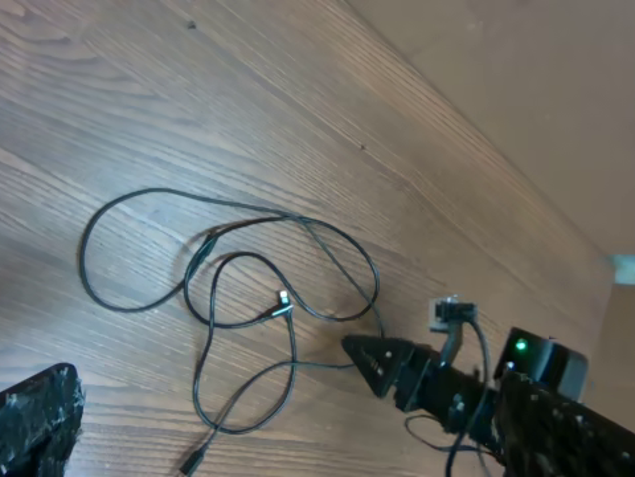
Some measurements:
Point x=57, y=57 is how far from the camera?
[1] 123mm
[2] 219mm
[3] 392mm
3
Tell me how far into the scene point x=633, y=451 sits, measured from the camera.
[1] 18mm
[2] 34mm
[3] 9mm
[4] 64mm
4
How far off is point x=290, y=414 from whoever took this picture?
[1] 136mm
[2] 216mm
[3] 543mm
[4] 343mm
3
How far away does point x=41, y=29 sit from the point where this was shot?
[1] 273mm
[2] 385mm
2
